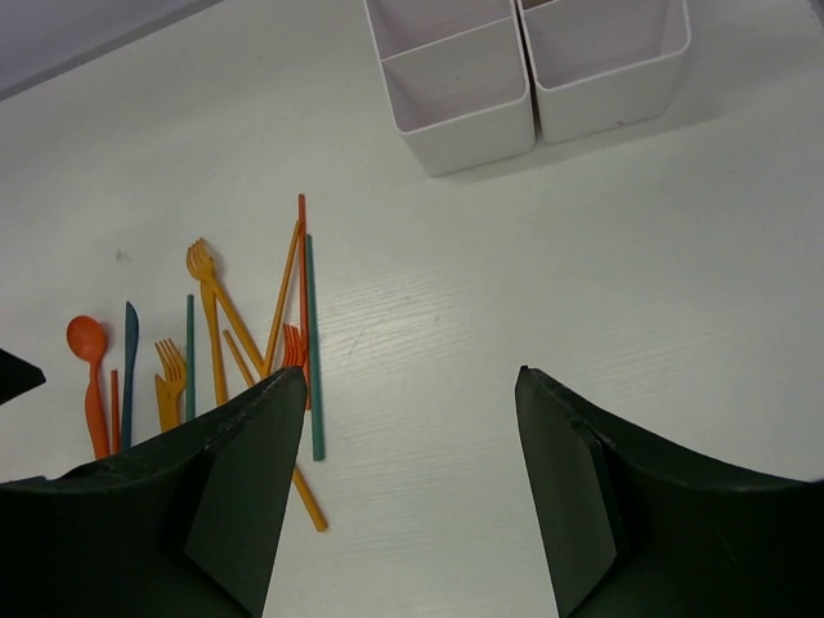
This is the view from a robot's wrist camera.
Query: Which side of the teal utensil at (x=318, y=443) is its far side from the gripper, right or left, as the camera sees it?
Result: Left
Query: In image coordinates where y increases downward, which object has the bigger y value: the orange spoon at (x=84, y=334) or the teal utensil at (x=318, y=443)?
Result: The teal utensil
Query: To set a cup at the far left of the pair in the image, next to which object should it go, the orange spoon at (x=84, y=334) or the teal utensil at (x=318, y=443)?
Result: The orange spoon
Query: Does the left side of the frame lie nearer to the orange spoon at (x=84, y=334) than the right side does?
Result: Yes
